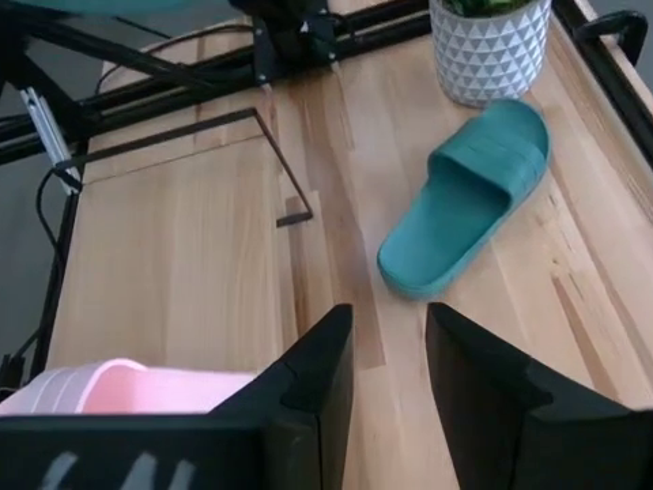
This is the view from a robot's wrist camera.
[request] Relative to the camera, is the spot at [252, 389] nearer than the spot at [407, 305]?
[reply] Yes.
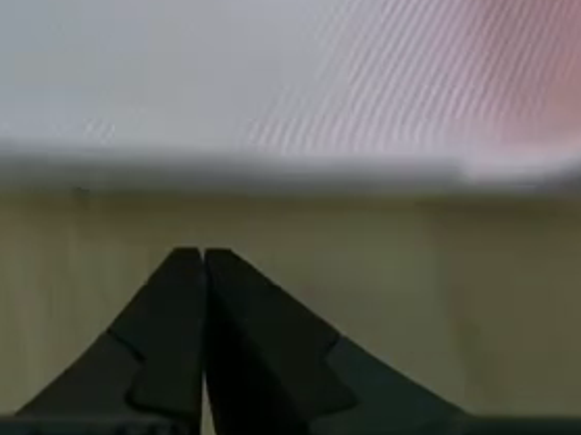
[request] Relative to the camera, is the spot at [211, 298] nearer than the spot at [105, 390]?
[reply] No.
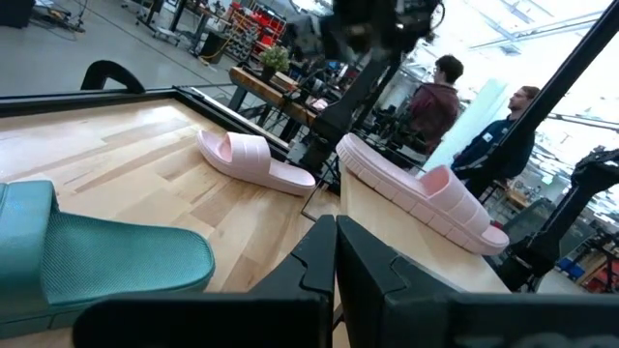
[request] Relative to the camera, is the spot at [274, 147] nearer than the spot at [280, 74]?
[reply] Yes.
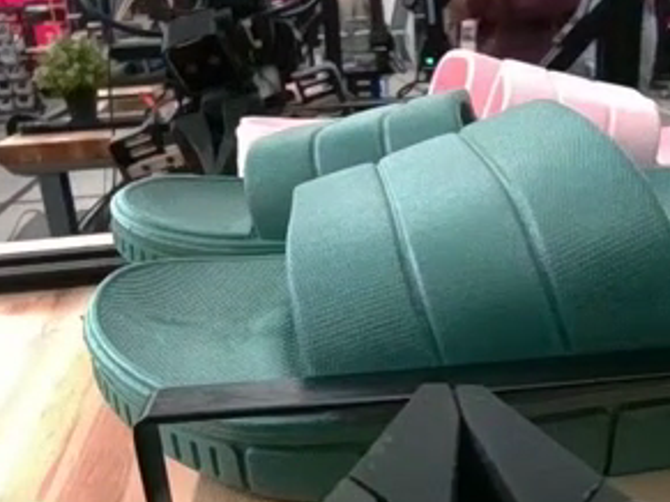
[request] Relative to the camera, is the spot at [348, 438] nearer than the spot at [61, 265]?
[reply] Yes.
